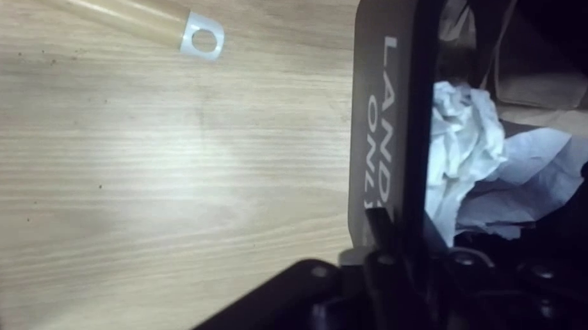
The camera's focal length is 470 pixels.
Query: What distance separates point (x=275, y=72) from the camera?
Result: 39.5 centimeters
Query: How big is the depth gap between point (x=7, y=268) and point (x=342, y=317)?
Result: 28.5 centimeters
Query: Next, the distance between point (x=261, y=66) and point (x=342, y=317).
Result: 29.7 centimeters
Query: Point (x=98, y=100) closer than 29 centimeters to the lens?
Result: no
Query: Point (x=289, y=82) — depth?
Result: 40.3 centimeters
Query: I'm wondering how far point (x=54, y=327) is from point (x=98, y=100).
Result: 23.1 centimeters
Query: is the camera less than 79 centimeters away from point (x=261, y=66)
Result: yes
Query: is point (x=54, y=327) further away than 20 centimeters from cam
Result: yes
